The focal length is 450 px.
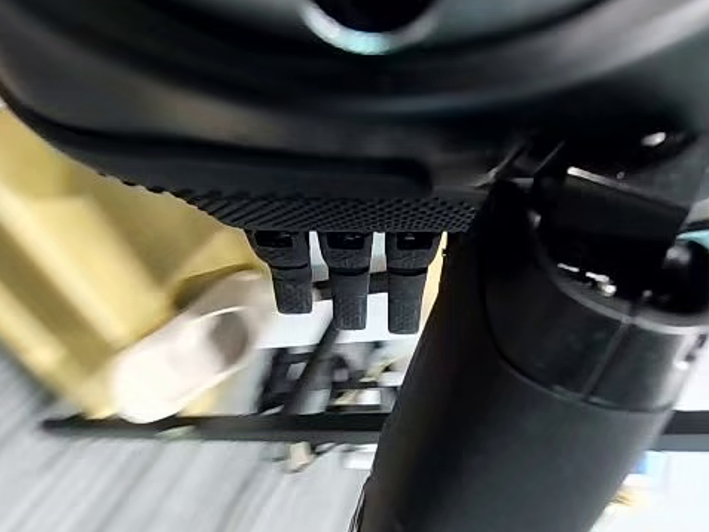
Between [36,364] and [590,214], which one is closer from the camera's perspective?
[590,214]

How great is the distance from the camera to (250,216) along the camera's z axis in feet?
0.31

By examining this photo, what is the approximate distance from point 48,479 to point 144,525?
19.9 cm

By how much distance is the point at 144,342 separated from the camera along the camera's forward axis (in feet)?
1.64

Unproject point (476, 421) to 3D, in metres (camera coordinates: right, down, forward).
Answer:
(0.016, 0.020, 0.056)

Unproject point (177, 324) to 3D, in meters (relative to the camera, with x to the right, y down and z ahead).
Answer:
(-0.199, 0.068, 0.526)

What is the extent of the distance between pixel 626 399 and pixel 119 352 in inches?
20.92

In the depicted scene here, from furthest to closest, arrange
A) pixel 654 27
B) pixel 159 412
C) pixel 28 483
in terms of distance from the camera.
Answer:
pixel 28 483 → pixel 159 412 → pixel 654 27

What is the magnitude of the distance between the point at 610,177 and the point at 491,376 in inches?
1.07

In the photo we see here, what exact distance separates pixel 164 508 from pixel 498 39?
3.158ft

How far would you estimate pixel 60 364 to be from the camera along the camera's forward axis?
1.857ft

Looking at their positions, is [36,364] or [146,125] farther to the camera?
[36,364]

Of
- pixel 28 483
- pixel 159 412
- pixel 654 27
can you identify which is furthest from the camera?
pixel 28 483

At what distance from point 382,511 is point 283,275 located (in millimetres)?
98

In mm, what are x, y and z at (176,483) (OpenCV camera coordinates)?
(-334, 410, 841)

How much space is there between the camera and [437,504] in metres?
0.06

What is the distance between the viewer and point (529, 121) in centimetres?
5.2

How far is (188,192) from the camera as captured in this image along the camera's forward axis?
0.07 metres

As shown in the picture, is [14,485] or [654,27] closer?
[654,27]

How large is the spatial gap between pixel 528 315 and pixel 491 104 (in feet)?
0.08

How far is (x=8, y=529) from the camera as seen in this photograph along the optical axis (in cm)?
60.7

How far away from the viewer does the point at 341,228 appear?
99 millimetres

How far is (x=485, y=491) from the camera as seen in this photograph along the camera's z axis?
5.8 cm
